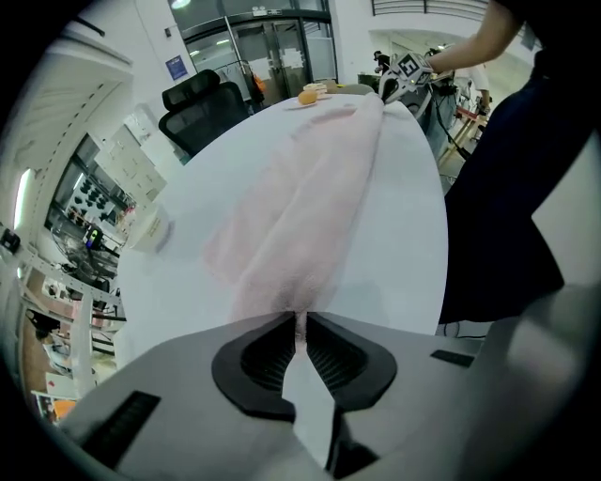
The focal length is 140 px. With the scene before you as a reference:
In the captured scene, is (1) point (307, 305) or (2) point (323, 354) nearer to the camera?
(2) point (323, 354)

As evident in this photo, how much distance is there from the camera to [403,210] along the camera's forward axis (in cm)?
15.1

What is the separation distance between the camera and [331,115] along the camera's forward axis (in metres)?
0.33

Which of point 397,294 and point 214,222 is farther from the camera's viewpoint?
point 214,222

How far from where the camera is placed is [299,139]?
0.27 m

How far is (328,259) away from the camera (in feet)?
0.46

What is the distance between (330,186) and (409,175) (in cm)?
14.0

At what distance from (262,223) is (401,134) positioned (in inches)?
14.66

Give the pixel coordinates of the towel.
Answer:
(310, 188)

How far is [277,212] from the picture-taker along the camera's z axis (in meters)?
0.18

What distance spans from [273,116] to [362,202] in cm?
55.2

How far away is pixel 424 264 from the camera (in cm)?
11.8

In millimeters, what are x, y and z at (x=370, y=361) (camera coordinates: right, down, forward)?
(30, 52, 46)

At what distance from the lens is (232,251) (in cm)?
16.3

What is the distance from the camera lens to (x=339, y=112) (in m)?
0.33

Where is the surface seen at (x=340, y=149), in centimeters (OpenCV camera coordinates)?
(6.9, -16.0, 21.9)

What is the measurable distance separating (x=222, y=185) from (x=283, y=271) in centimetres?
22.1

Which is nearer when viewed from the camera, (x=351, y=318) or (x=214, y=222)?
(x=351, y=318)
